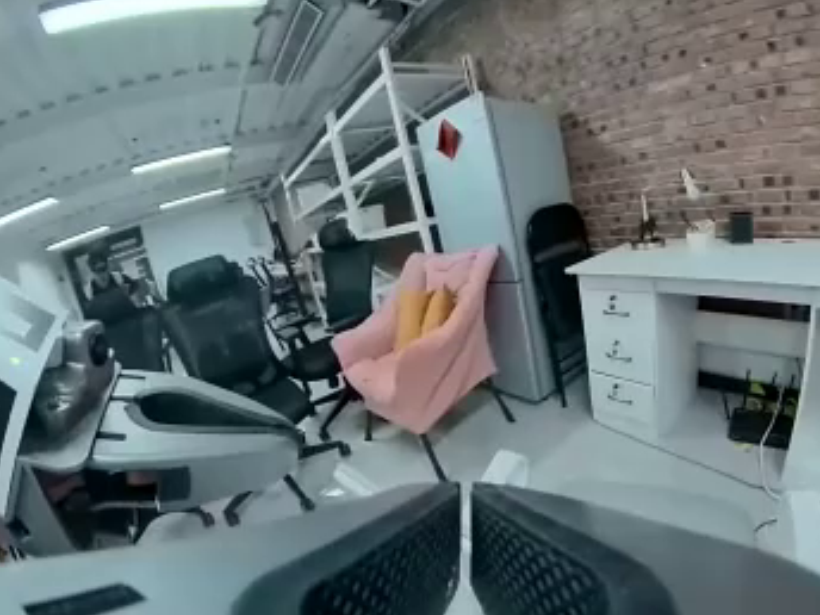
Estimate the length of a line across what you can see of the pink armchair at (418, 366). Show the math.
Real size ~ 69.4 cm
Edges: (344, 374), (491, 359)
Apparent size = sqrt((491 - 344)**2 + (374 - 359)**2) = 148 px
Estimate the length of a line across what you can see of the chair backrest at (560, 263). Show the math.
Real size ~ 63.8 cm
Edges: (548, 206), (576, 331)
Apparent size = sqrt((576 - 548)**2 + (331 - 206)**2) = 128 px
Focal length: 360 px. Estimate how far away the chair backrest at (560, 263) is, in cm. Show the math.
Depth = focal length * real size / apparent size = 360 * 63.8 / 128 = 179.4 cm
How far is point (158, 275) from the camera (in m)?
4.535
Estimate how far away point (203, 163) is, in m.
4.703
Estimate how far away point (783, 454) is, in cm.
105.9
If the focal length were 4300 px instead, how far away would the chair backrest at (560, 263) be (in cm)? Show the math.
Depth = focal length * real size / apparent size = 4300 * 63.8 / 128 = 2143.3 cm
